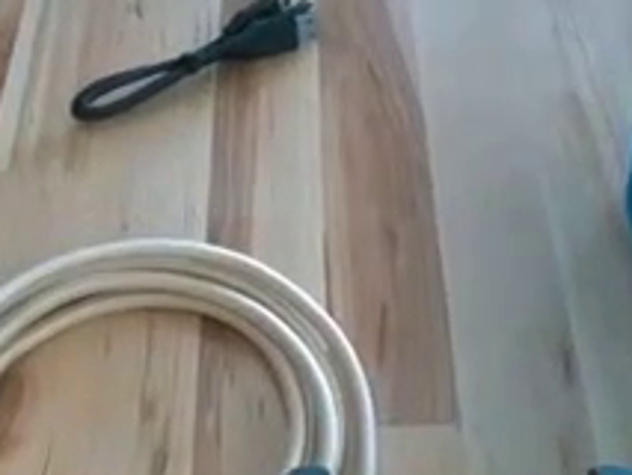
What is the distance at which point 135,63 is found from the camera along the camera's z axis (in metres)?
0.434

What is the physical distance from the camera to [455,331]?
343mm

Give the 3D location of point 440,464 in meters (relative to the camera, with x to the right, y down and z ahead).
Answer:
(0.041, 0.075, 0.308)

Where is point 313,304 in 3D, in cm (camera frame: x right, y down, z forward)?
(0.0, 2.4, 33.4)

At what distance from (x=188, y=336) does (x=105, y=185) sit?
0.081 metres

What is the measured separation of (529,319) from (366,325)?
60mm

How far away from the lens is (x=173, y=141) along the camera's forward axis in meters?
0.403

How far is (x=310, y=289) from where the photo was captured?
1.164 ft

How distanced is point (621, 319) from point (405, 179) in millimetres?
103

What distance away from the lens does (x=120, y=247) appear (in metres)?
0.342

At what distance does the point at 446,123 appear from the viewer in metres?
0.414

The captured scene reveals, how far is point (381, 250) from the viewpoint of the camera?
367 millimetres

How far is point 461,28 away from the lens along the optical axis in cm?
45.6

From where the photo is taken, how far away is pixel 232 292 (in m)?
0.338

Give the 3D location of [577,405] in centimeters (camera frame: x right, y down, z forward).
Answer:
(9.1, 5.8, 32.3)
